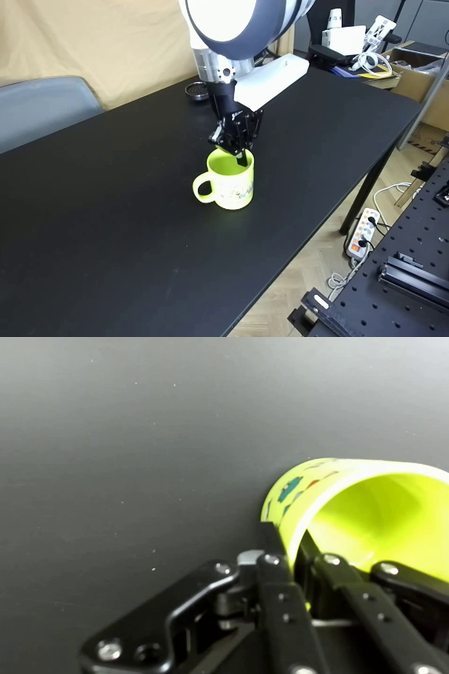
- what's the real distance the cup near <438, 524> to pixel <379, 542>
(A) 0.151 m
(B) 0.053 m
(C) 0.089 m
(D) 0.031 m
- B
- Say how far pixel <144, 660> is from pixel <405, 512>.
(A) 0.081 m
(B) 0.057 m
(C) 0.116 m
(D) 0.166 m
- D
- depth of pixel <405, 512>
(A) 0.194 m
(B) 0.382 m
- A
